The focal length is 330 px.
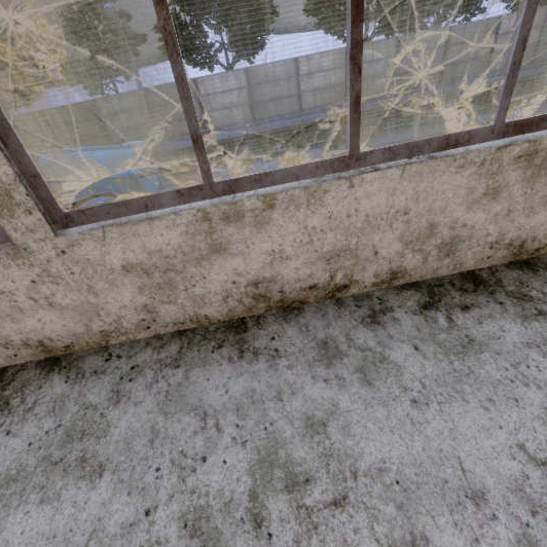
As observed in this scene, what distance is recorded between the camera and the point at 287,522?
49.1 inches

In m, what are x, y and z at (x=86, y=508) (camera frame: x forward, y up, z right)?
(1.36, -0.99, -0.79)

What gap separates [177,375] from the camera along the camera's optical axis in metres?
1.82

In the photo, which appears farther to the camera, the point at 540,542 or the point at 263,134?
the point at 263,134

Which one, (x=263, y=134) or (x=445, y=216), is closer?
(x=445, y=216)

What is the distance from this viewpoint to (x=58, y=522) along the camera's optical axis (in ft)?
4.37

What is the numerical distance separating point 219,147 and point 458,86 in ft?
44.3

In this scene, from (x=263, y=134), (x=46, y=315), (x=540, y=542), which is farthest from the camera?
(x=263, y=134)

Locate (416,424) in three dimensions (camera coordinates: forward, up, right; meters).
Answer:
(1.47, -0.66, 0.63)

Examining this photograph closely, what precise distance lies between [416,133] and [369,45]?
20.3 feet

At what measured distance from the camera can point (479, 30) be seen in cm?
1915

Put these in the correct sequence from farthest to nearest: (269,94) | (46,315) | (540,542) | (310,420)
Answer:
(269,94) > (46,315) > (310,420) > (540,542)

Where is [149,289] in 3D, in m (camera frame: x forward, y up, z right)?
(1.86, -0.09, -0.71)

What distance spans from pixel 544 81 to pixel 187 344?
73.4ft

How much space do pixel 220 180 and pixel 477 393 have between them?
1552mm

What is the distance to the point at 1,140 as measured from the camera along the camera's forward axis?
1311 mm

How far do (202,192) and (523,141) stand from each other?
5.27 ft

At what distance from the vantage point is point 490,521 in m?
1.19

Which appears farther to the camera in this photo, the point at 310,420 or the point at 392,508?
the point at 310,420

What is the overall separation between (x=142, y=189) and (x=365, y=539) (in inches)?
527

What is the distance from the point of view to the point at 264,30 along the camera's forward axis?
22720mm

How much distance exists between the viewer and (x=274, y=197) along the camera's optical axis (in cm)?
164

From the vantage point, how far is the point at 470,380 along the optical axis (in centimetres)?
160
